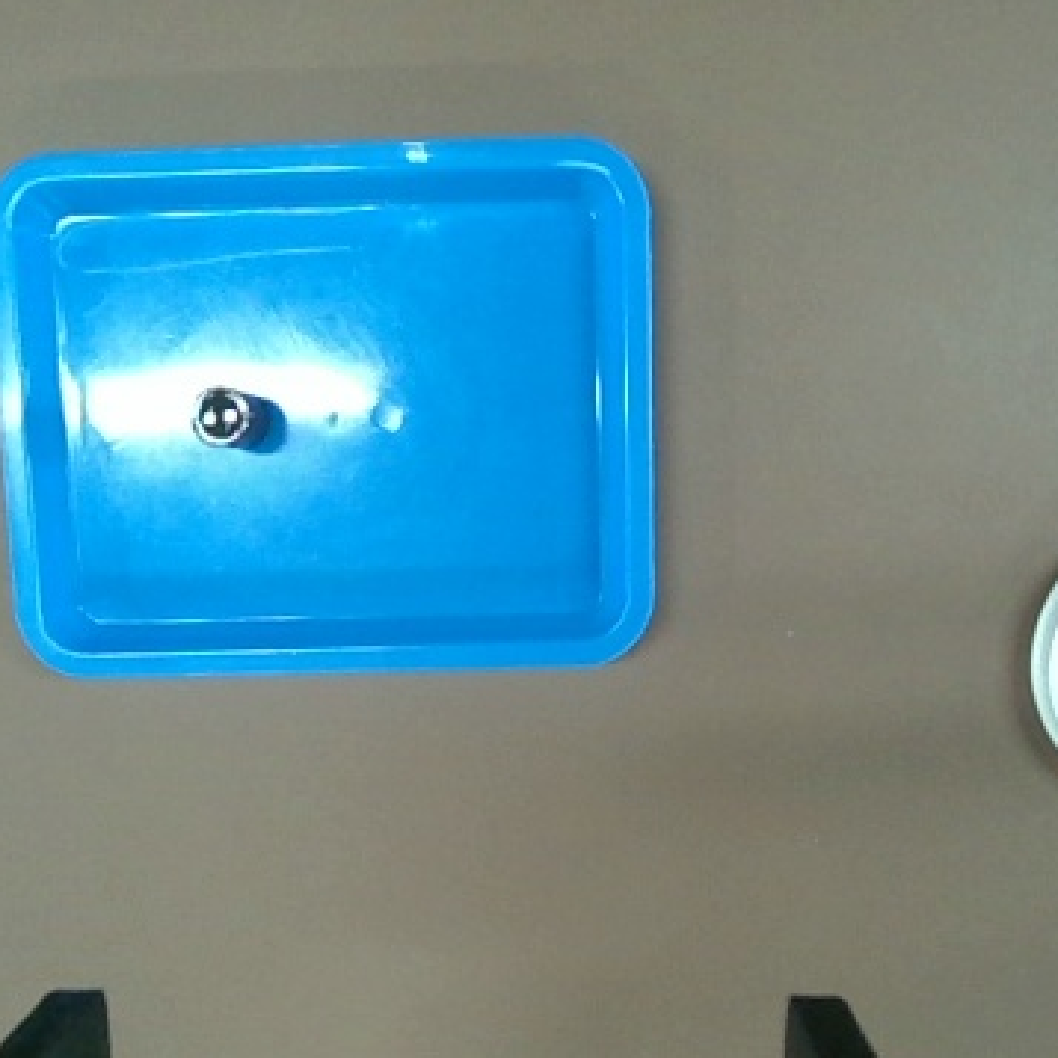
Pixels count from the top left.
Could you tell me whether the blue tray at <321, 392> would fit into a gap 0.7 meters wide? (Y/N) Y
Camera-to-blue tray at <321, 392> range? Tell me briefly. 0.608 meters or so.
